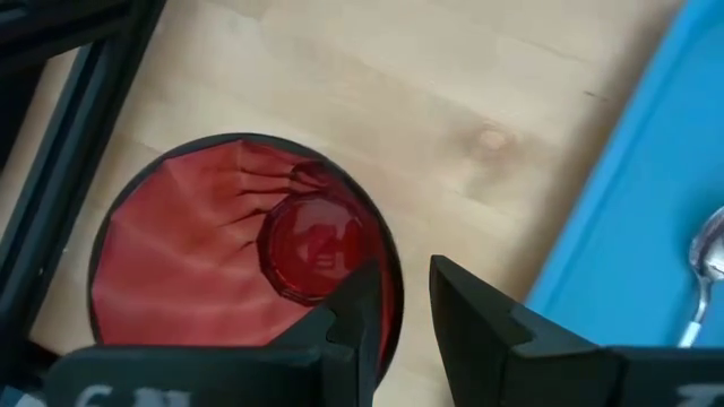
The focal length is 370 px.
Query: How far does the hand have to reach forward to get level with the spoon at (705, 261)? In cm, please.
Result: Something like 8.4 cm.
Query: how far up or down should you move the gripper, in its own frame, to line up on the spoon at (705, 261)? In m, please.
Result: It's 0.043 m down in the gripper's frame.
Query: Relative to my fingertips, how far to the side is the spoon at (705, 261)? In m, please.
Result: Probably 0.180 m to the right.
